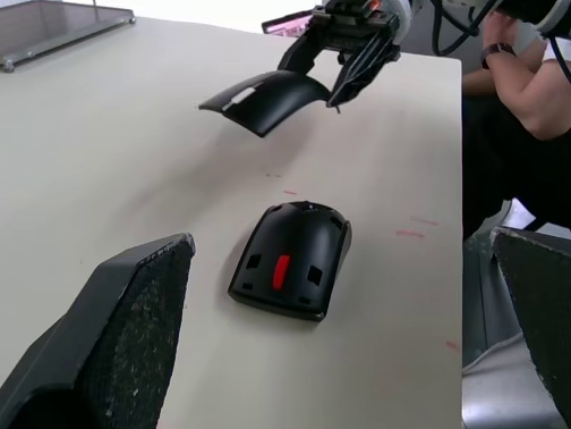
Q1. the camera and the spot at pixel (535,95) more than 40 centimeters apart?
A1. yep

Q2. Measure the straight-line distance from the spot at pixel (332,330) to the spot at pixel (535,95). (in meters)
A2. About 0.764 meters apart.

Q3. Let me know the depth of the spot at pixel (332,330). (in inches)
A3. 9.8 inches, roughly.

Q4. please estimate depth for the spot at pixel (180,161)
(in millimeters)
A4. About 400 millimeters from the camera.

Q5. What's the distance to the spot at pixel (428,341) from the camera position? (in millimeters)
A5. Its depth is about 243 millimeters.

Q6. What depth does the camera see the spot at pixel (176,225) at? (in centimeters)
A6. Depth: 32.5 centimeters.

